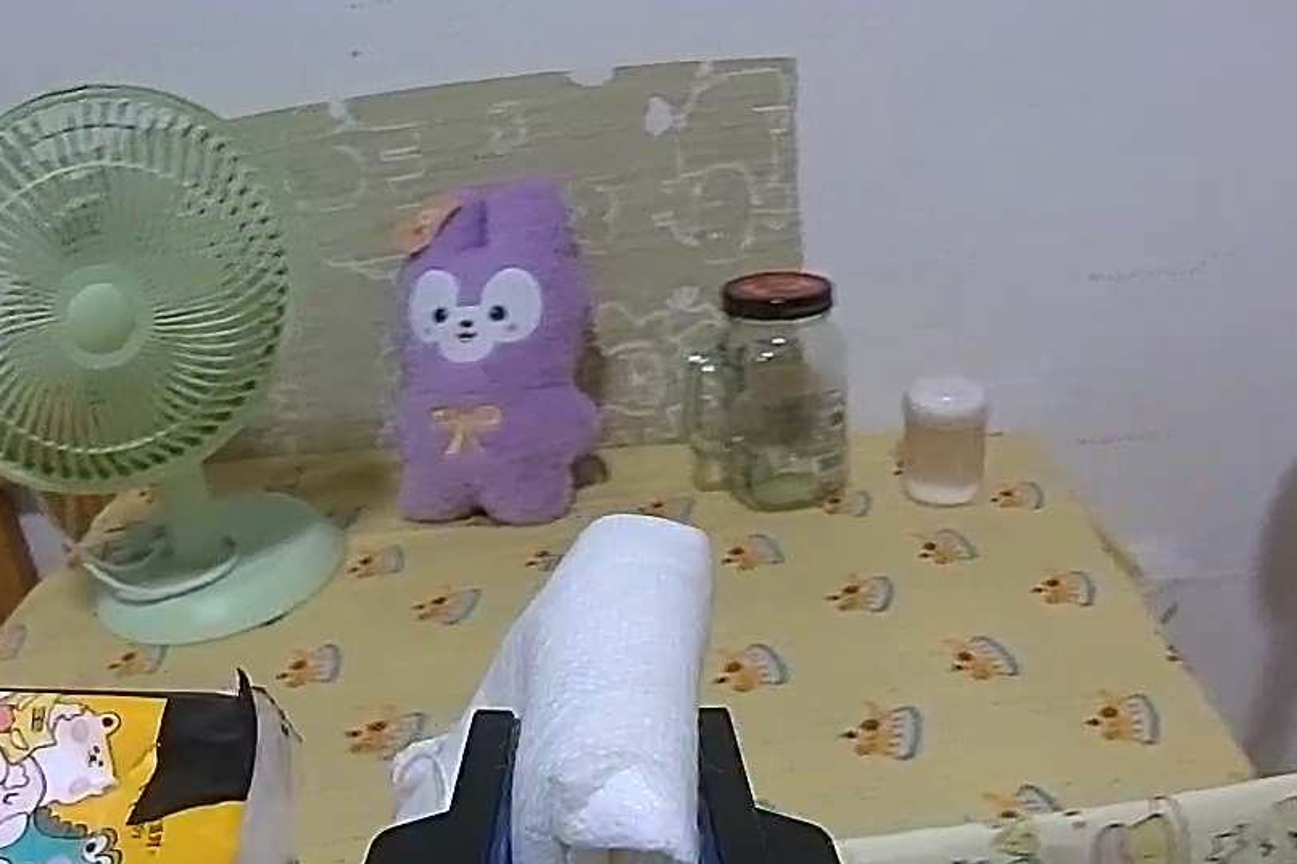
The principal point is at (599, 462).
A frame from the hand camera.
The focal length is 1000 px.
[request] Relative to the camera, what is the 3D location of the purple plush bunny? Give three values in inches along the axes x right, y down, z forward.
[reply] (-2.4, -1.7, 24.7)
